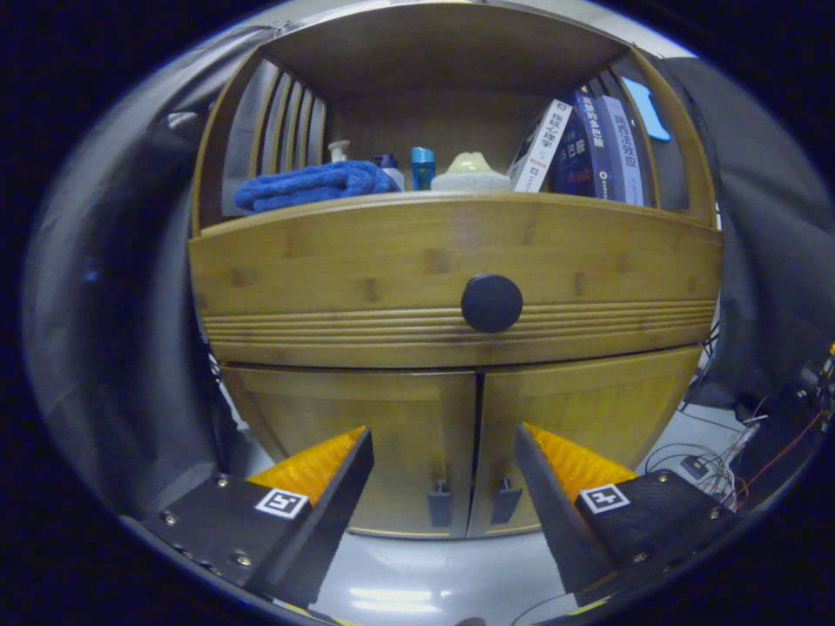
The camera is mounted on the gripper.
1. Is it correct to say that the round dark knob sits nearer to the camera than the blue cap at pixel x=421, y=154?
Yes
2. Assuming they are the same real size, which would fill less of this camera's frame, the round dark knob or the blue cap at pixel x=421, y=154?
The blue cap
